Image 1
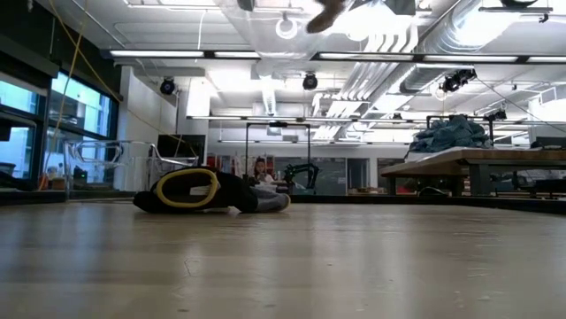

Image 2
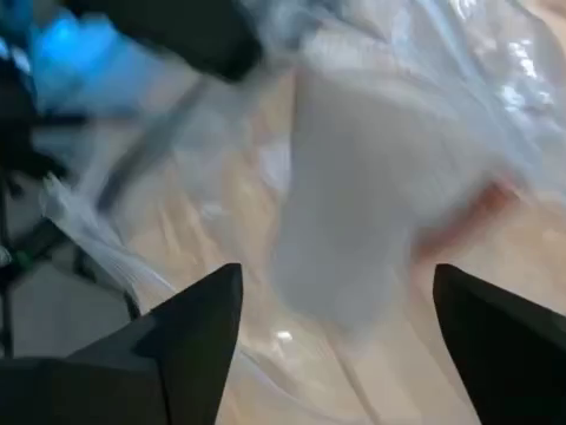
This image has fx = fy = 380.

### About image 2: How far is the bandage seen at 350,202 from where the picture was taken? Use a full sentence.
The scene depth at the bandage seen at 350,202 is 18.3 inches.

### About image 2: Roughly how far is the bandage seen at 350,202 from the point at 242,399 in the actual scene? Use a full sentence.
In the real scene, the bandage seen at 350,202 and the point at 242,399 are separated by 10.5 inches, point to point.

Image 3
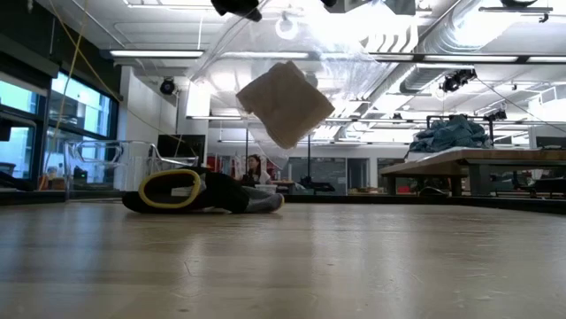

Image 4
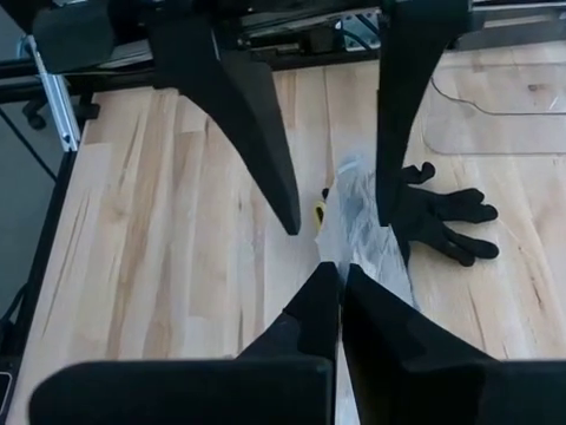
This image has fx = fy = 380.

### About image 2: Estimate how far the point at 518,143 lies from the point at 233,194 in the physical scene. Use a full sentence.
The actual distance between the point at 233,194 and the point at 518,143 is close to 14.8 inches.

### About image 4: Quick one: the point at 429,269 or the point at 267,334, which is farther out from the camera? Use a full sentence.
Checking the point at 267,334 against the point at 429,269, the farther from the camera turns out to be the point at 429,269.

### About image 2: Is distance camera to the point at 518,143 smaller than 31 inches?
Yes

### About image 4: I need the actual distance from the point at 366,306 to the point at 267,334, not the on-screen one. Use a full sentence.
A straight line from the point at 366,306 to the point at 267,334 would be 0.9 inches long.

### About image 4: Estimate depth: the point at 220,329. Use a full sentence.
The picture puts the point at 220,329 at a depth of 16.4 inches.

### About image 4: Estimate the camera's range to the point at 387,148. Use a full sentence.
Along the camera's viewing axis, the point at 387,148 is 5.2 inches out.

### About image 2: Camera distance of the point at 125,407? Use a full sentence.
The distance from the camera to the point at 125,407 is 2.0 inches.

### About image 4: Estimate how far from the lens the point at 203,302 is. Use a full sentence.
The picture puts the point at 203,302 at a depth of 17.1 inches.

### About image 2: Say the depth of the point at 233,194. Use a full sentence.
The camera sees the point at 233,194 at a depth of 22.5 inches.

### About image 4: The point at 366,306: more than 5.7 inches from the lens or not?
No

